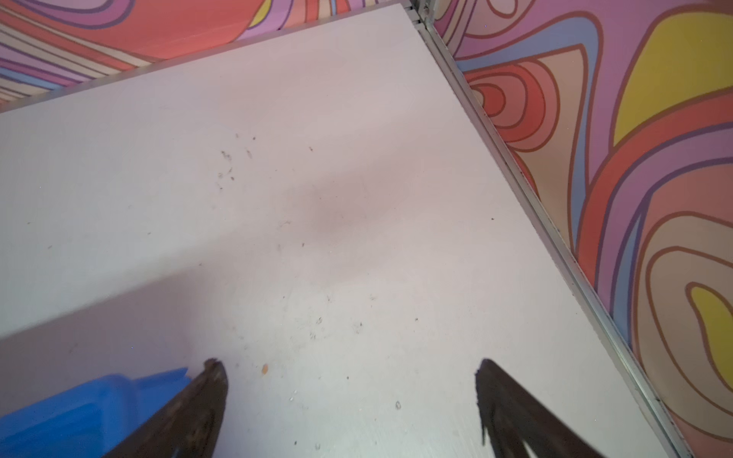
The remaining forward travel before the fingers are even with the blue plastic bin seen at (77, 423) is 1.1 inches.
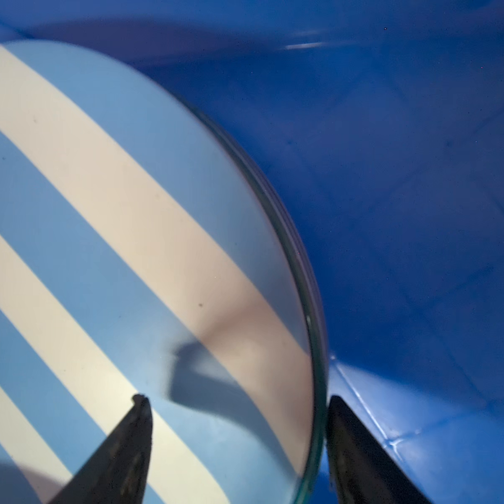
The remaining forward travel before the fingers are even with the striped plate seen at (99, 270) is 1.0 inches.
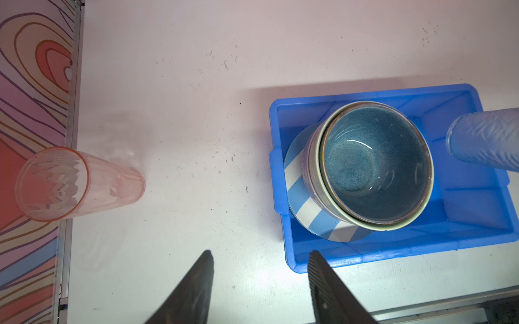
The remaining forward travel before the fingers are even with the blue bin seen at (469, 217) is 7.3 inches.
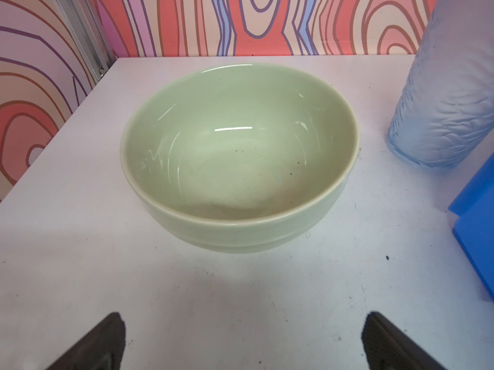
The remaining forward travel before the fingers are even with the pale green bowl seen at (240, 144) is 7.4 inches.
